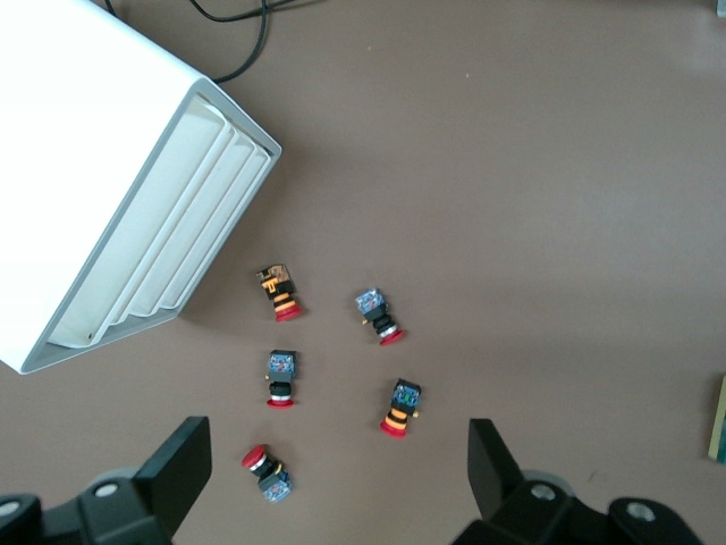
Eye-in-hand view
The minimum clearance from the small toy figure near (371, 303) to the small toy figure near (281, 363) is 104 millimeters.
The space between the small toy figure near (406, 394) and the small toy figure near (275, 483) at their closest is 154 millimeters.
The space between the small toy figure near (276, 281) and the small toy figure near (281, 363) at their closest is 45 millimeters.
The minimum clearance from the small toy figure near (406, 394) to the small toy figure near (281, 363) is 127 millimeters.
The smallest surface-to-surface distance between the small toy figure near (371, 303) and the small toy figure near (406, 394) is 54 millimeters.
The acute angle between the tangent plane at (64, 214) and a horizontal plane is 1°.
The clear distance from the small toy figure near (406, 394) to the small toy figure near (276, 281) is 168 millimeters.
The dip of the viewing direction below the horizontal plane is 86°.
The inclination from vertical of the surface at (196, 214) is 2°.
